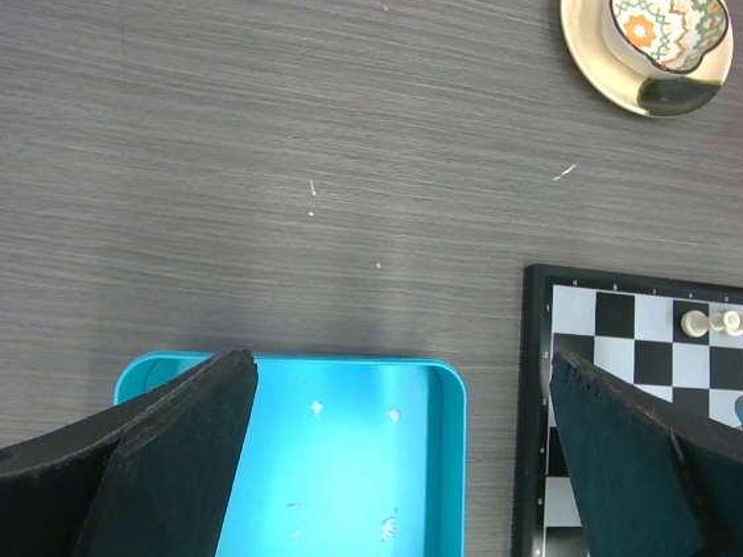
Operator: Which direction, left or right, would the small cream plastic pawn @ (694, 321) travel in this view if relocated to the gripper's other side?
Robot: Left.
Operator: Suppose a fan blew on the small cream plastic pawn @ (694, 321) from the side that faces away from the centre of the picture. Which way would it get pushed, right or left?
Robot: Left.
